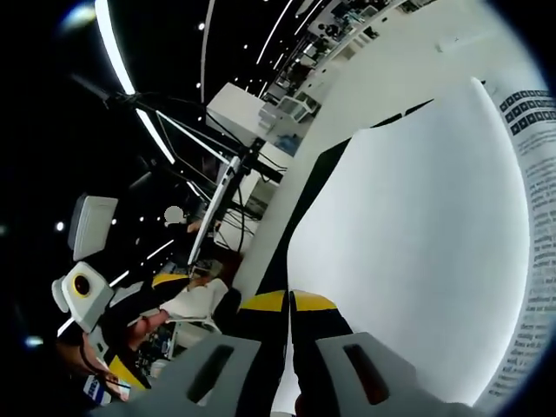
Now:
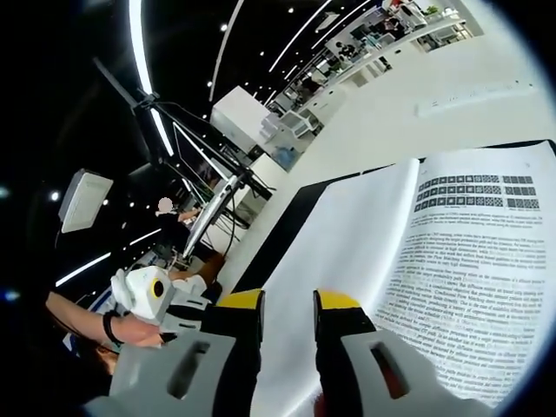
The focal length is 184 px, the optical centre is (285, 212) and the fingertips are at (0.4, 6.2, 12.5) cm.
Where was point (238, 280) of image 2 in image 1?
[262, 277]
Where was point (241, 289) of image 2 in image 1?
[265, 290]
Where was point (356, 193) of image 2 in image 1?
[405, 133]
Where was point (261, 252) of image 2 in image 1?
[283, 239]
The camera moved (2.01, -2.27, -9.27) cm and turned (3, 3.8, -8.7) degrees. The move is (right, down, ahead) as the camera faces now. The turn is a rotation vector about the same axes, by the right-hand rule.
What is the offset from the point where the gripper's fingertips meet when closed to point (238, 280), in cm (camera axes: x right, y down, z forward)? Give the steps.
In image 1: (262, 277)
Lens distortion: small
Without the rotation = (262, 277) rotated by (-3, -3.8, 8.7) degrees = (238, 284)
Disparity in y = 284 - 280 = 4 px, too small to triangulate
Estimated depth ≈ 35.9 cm
Right of the camera ≈ -9.9 cm
Down from the camera ≈ 14.3 cm
From the fingertips = (right, down, depth) - fingertips = (-9.9, 14.3, 35.9) - (0.4, 6.2, 12.5) = (-10.3, 8.1, 23.4) cm
Would the fingertips close on that exact spot? no
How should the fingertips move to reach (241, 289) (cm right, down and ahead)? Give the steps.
In image 1: (265, 290)
Lens distortion: too large to triangulate
Estimated depth ≈ 31.7 cm
Right of the camera ≈ -8.3 cm
Down from the camera ≈ 14.6 cm
From the fingertips = (right, down, depth) - fingertips = (-8.3, 14.6, 31.7) - (0.4, 6.2, 12.5) = (-8.7, 8.4, 19.2) cm
Would the fingertips close on that exact spot? no
